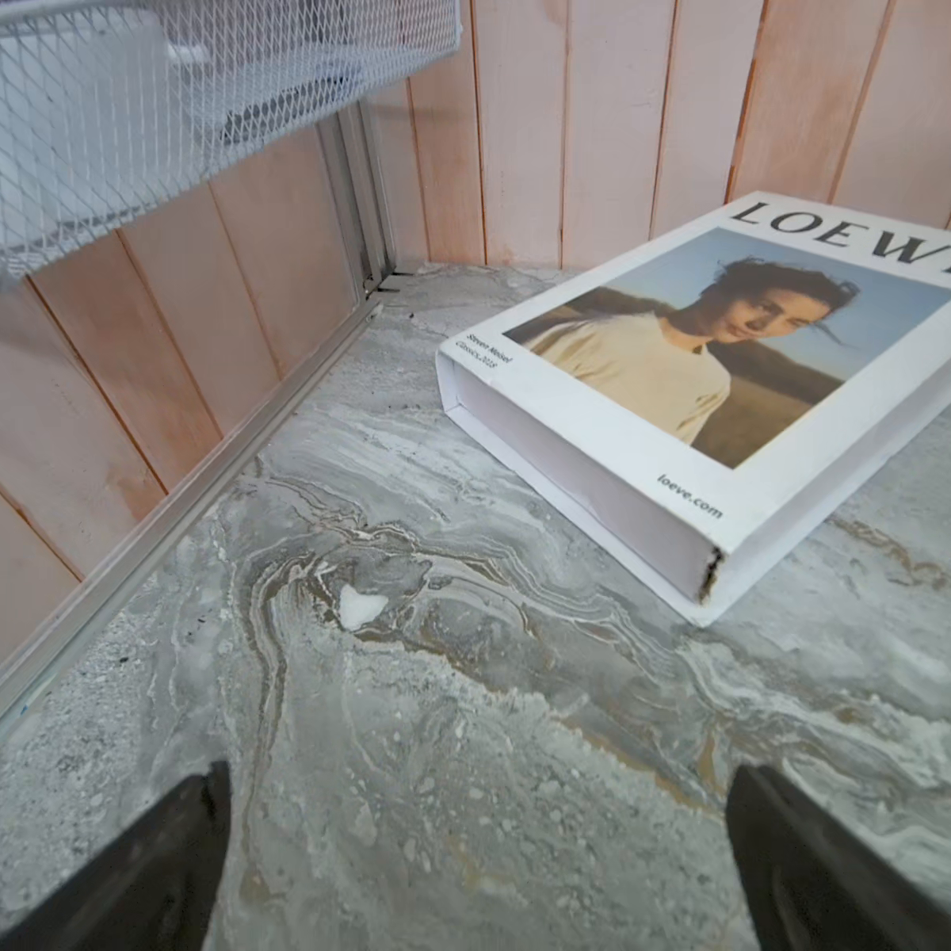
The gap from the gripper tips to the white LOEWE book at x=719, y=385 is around 186 millimetres.
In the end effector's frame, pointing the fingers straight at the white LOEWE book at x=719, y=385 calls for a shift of 101 millimetres right and 22 millimetres up.
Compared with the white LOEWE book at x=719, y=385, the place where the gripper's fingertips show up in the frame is lower.
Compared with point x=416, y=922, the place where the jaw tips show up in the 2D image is higher.
